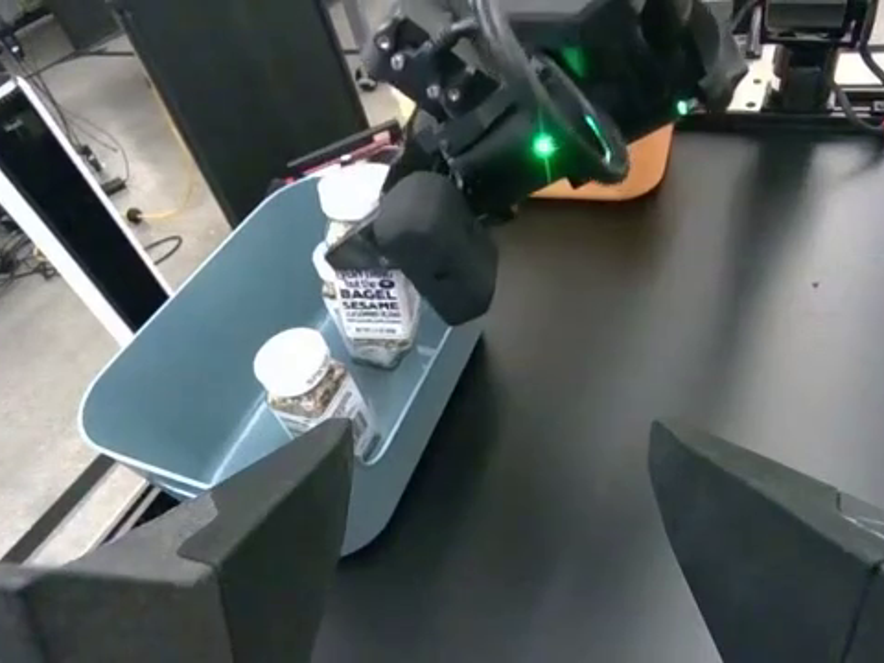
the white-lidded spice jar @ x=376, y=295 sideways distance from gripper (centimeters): 5.4 left
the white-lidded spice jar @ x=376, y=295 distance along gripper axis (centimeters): 24.6
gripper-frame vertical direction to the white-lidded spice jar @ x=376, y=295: down
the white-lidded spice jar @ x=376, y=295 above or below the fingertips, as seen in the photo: above
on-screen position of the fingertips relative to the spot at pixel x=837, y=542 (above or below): above
